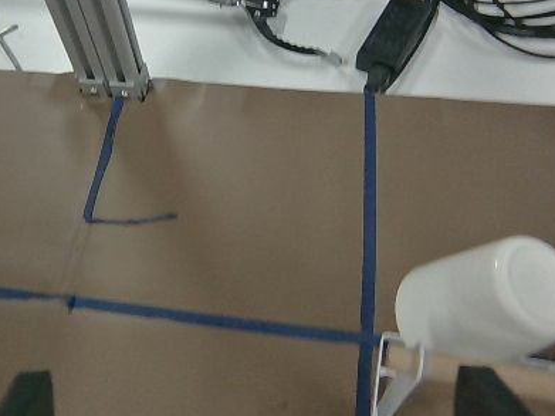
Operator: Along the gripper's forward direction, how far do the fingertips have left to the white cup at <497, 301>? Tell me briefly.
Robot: Approx. 19.0 centimeters.
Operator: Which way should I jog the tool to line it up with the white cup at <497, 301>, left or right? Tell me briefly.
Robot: Confirmed: right.
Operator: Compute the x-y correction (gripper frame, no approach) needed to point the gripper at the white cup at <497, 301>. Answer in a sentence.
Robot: Move the gripper 14.6 centimeters right and 4.7 centimeters down.
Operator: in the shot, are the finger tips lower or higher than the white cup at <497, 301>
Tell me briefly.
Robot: The finger tips are lower in the shot.
